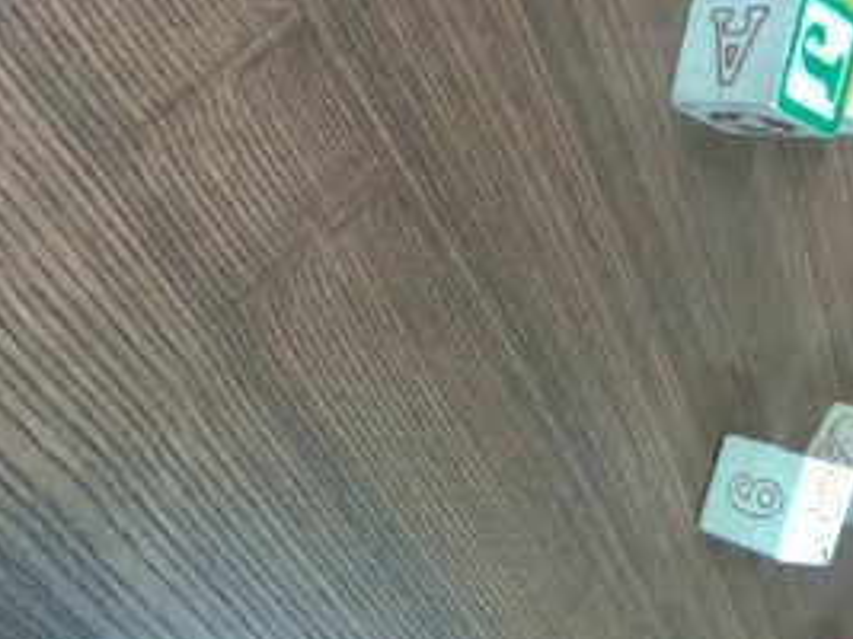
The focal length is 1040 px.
depth at the green-faced cube @ x=771, y=33:
238 millimeters
depth at the white cube @ x=777, y=493:
292 millimeters
required jaw opening for the white cube @ x=777, y=493:
38 millimeters
